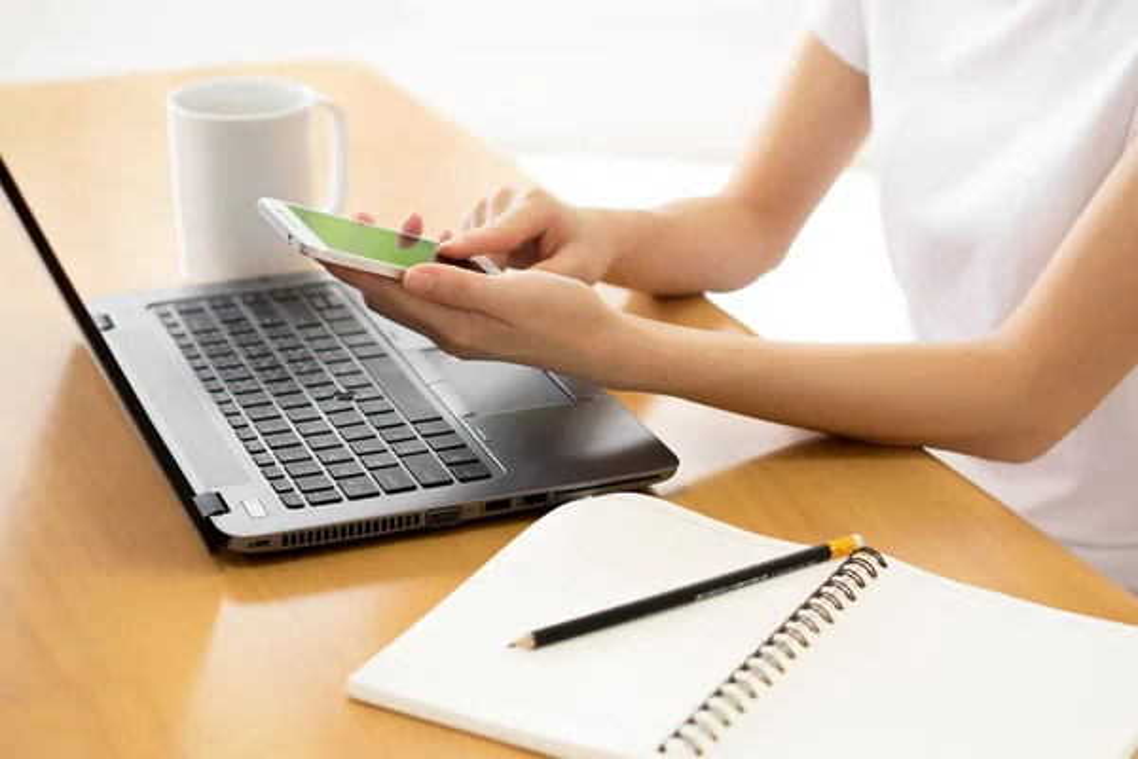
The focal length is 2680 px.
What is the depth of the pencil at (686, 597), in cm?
118.4
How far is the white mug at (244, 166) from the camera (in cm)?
149.4
